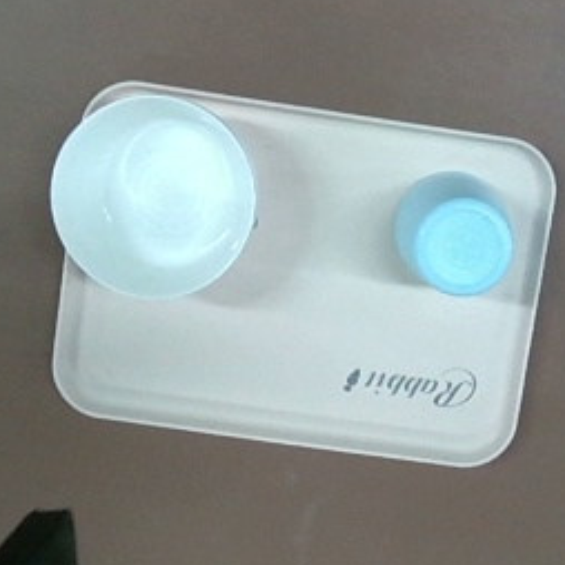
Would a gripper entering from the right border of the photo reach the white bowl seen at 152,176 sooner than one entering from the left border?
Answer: No
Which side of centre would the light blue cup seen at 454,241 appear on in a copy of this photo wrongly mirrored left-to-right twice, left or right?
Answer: Right
